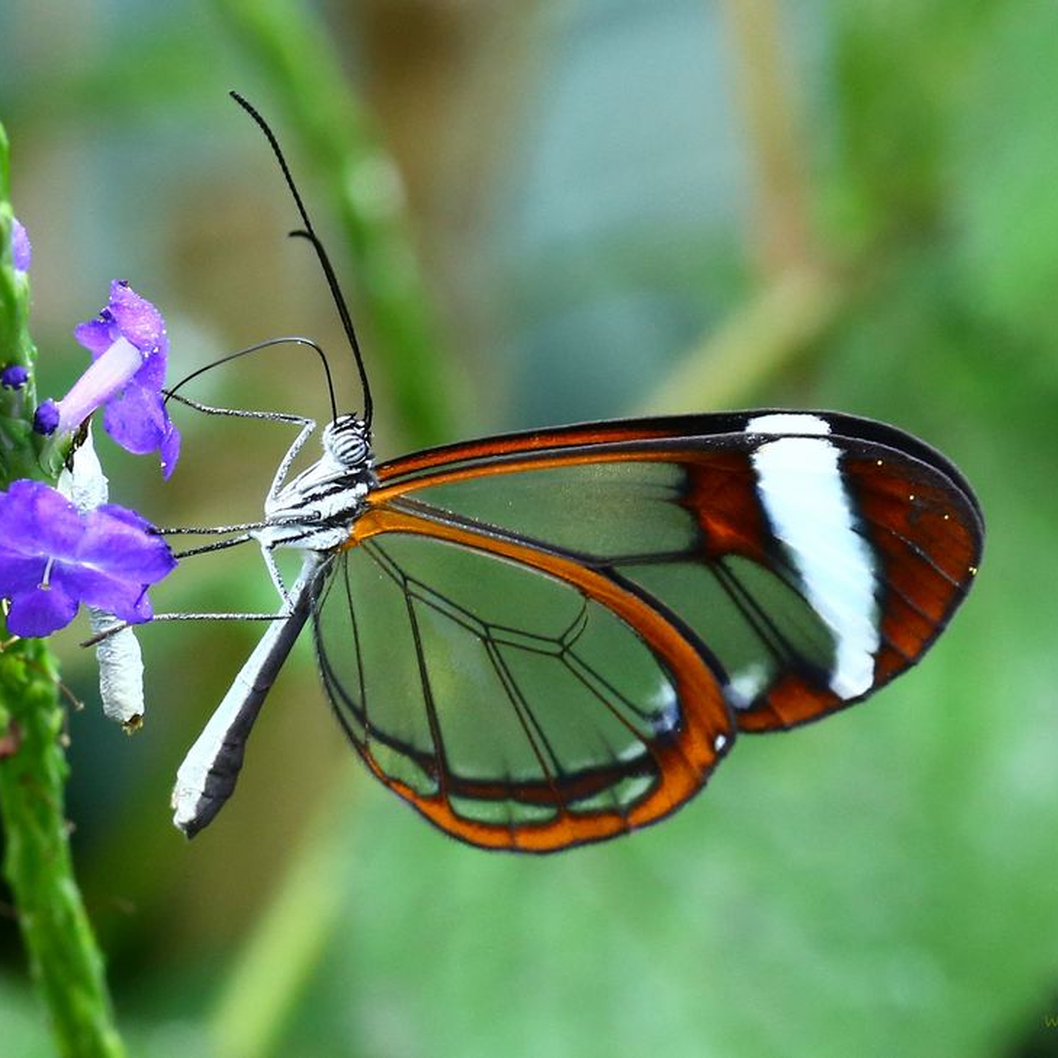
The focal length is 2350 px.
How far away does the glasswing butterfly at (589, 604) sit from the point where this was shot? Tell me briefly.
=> Maybe 107 mm.
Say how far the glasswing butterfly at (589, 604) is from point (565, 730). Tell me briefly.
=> approx 6 mm
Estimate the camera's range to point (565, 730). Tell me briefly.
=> Estimated at 106 mm.
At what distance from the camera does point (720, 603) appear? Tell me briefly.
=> Approximately 107 mm.
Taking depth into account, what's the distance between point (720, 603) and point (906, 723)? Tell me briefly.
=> Around 40 mm, point to point.
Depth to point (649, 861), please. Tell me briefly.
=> 136 mm, roughly.
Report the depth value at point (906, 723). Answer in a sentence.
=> The camera is 142 mm from point (906, 723).
